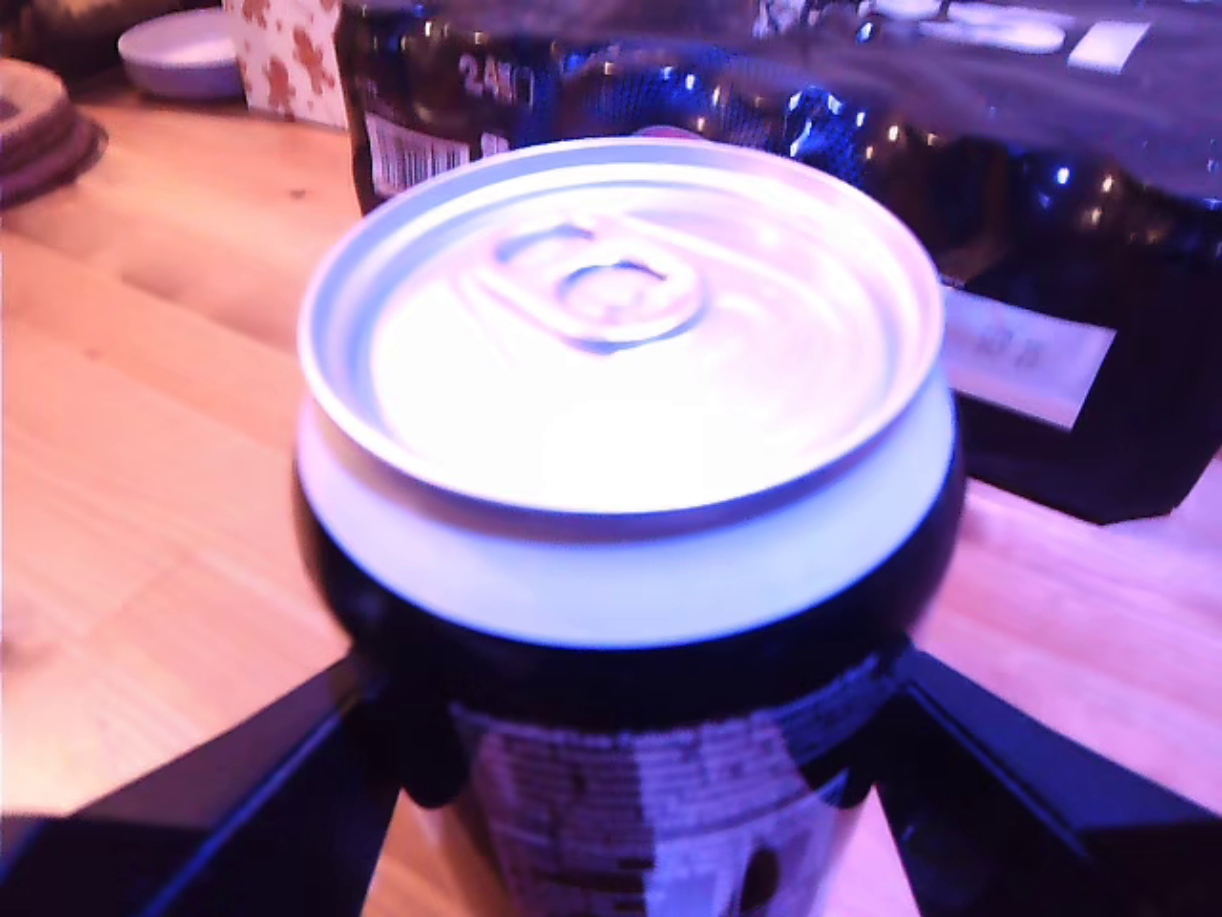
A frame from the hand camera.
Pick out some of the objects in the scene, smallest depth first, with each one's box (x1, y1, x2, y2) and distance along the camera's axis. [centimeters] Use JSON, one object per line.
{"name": "black plastic-wrapped multipack", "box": [336, 0, 1222, 523], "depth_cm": 25.8}
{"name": "brown round wooden object", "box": [0, 59, 99, 208], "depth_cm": 50.7}
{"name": "white patterned box", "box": [223, 0, 348, 128], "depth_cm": 54.6}
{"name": "white bowl", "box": [118, 8, 244, 99], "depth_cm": 60.9}

